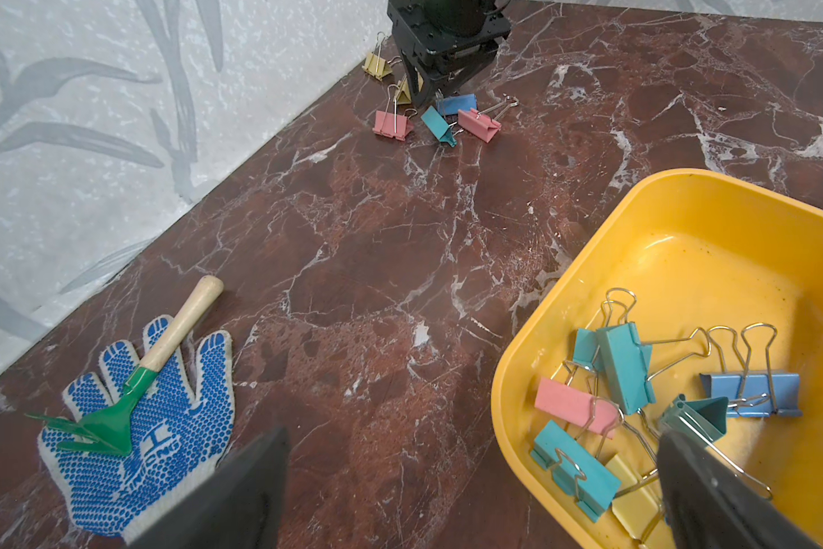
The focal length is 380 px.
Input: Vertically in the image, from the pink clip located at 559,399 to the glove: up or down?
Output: down
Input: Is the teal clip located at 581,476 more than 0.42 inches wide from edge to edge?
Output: yes
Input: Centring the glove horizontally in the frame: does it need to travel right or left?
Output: right
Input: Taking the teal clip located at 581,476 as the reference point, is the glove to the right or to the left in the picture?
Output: left
